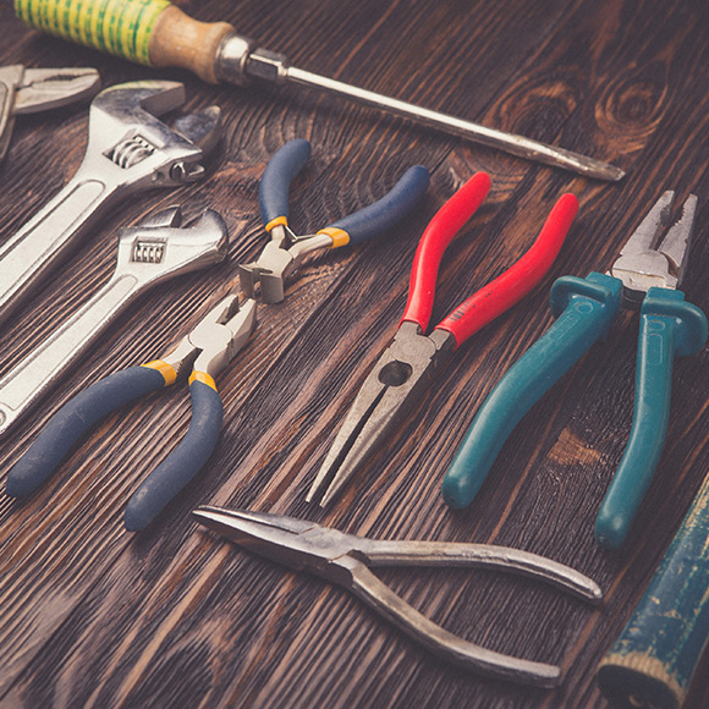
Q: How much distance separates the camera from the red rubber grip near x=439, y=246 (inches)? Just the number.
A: 21.7
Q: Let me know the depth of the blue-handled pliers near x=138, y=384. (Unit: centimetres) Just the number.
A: 50.3
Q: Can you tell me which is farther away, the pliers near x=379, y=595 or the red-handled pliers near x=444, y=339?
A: red-handled pliers
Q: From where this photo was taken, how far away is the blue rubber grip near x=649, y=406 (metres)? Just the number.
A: 0.466
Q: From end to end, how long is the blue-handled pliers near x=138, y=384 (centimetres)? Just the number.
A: 11.4
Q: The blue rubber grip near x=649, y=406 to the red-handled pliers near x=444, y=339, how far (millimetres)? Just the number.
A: 89
